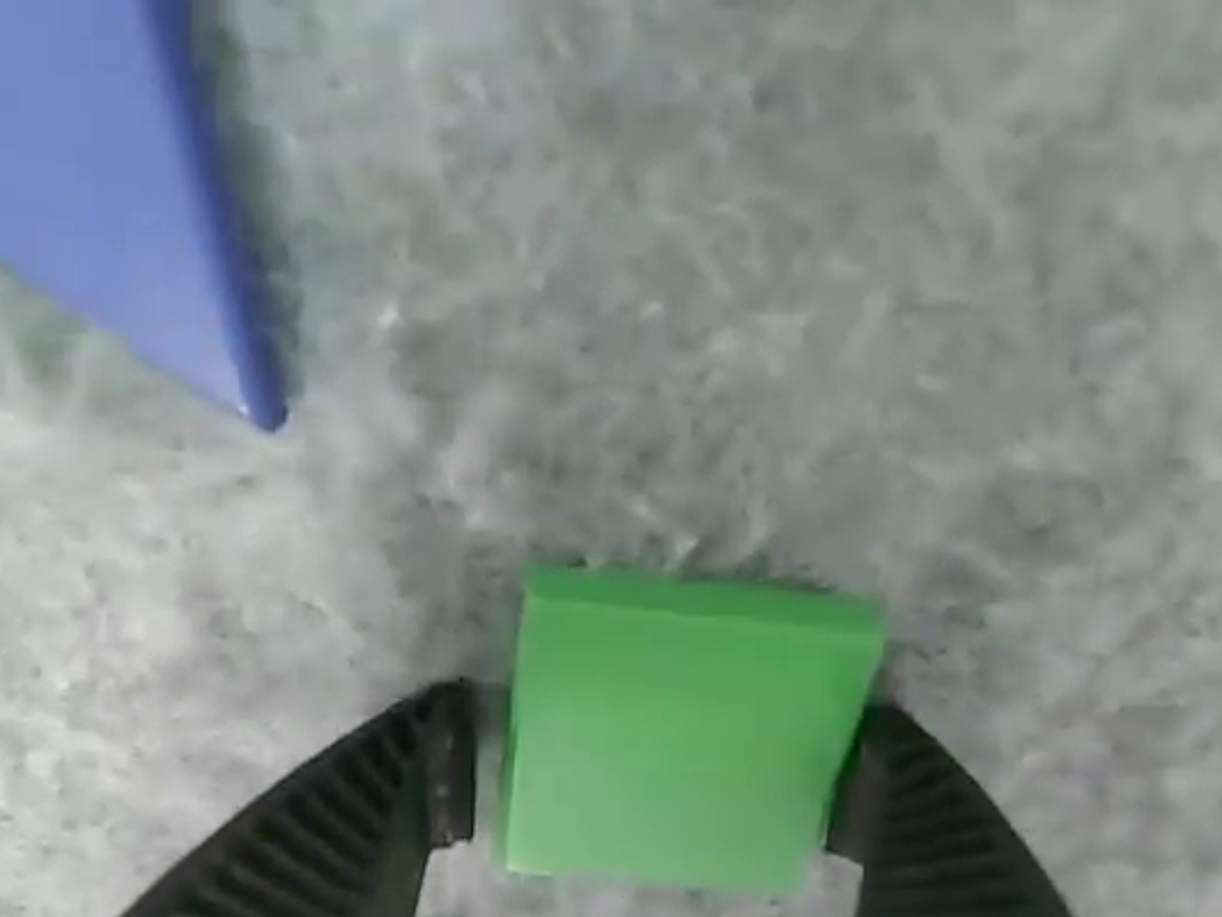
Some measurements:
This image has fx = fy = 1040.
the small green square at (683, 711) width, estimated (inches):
1.4
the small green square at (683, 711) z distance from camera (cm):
10.6
